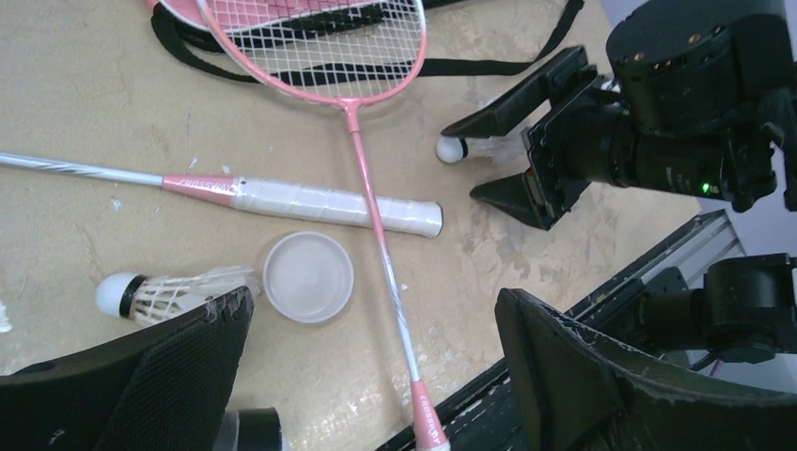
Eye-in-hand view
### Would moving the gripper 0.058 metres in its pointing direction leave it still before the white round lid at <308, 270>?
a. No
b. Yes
b

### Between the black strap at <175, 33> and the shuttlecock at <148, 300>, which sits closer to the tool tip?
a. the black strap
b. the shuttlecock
b

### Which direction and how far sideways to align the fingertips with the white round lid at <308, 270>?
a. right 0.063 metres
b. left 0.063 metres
b

